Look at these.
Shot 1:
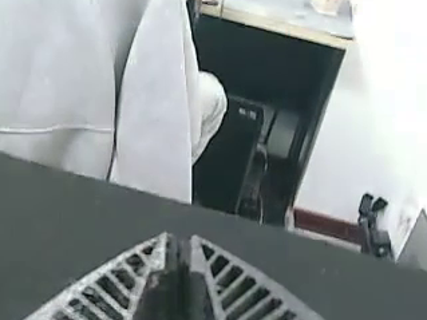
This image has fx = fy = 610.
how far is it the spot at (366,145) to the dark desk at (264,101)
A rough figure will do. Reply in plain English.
I'd say 37 cm.
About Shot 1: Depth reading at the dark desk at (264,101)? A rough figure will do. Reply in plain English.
Looks like 203 cm.
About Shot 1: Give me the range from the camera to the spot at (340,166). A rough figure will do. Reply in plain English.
Roughly 212 cm.
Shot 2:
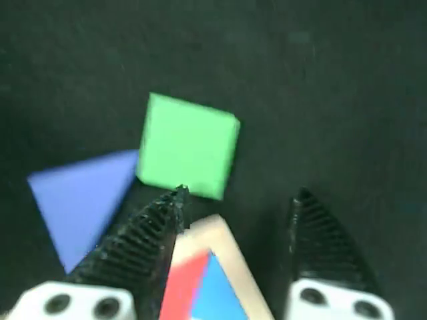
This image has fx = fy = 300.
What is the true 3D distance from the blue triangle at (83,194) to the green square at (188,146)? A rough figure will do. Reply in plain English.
It's about 5 cm.
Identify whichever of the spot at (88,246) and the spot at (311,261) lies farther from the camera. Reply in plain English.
It would be the spot at (88,246).
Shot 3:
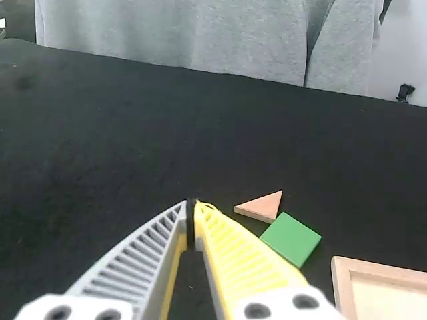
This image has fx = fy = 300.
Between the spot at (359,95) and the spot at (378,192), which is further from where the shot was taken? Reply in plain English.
I think the spot at (359,95).
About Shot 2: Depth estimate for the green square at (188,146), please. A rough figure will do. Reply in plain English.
It's about 13 cm away.
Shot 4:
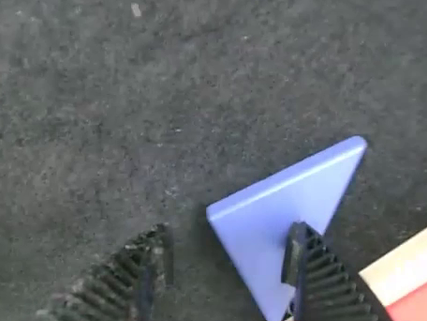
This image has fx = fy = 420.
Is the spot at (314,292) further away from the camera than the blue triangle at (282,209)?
No
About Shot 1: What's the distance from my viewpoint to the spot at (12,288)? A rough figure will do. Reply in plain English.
It's roughly 46 cm from the lens.
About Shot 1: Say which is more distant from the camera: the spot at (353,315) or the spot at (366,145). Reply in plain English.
The spot at (366,145), by depth.
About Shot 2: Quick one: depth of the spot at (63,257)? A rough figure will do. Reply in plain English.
14 cm from the camera.
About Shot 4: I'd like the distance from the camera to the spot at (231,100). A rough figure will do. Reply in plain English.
Approximately 12 cm.
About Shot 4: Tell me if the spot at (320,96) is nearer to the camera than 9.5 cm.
No
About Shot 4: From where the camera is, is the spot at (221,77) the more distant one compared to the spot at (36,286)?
No
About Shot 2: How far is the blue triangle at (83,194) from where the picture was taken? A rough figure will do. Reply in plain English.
13 cm or so.
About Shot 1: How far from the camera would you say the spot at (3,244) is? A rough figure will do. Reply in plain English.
Roughly 50 cm from the viewpoint.
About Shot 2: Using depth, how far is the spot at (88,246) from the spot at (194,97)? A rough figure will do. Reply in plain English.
It comes to 8 cm.
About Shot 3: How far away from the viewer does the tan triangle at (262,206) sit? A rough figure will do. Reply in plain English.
It's 24 cm away.
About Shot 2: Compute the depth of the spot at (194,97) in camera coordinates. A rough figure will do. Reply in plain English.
Maybe 14 cm.
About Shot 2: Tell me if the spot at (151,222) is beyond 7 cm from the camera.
Yes
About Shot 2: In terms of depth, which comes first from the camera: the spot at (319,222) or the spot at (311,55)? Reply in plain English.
The spot at (319,222) is nearer the lens.
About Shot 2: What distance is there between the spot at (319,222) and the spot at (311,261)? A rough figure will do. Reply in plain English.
My estimate is 2 cm.
